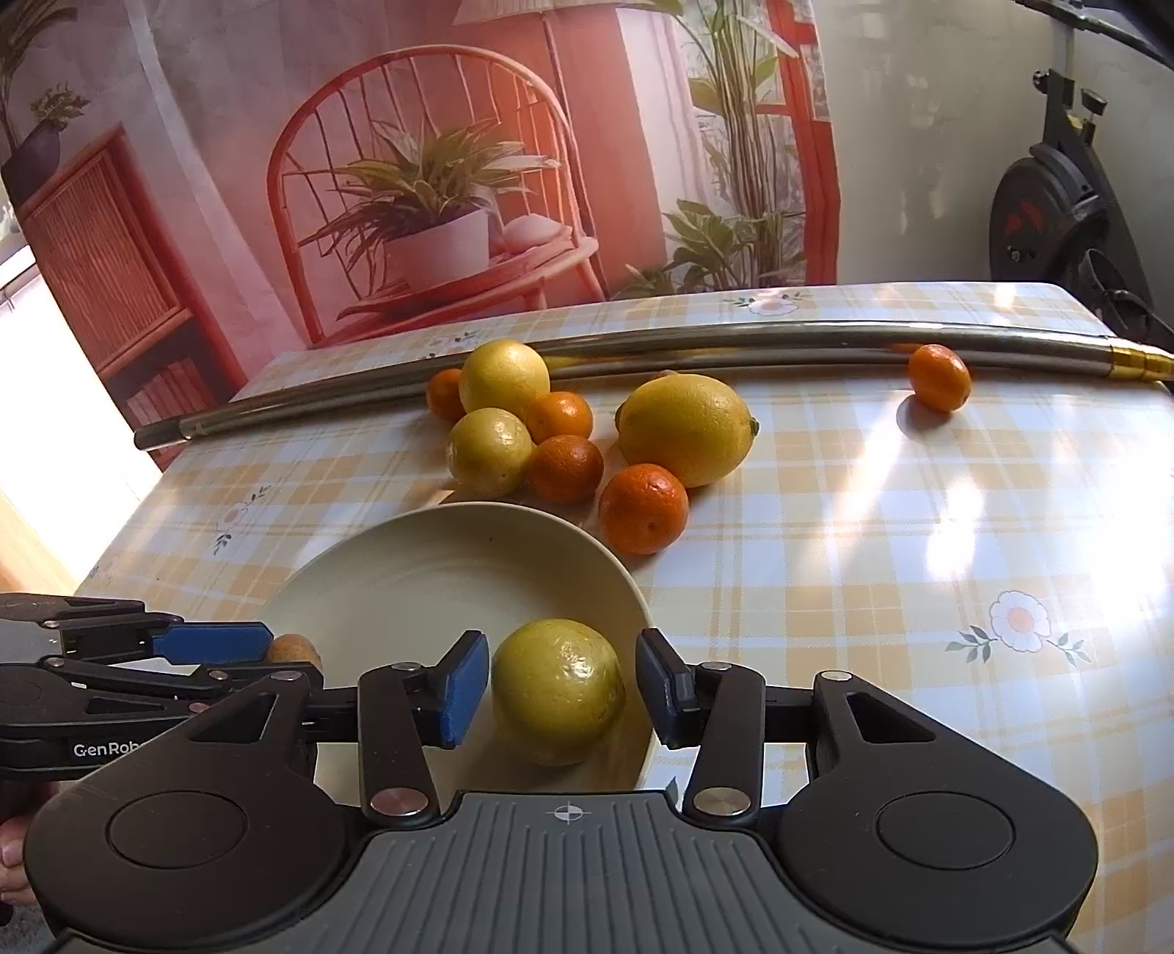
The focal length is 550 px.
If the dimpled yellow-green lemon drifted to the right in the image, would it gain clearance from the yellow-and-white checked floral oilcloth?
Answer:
no
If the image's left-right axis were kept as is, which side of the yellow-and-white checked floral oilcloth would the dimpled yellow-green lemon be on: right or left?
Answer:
left
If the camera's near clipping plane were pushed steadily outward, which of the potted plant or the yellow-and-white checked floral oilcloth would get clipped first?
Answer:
the yellow-and-white checked floral oilcloth
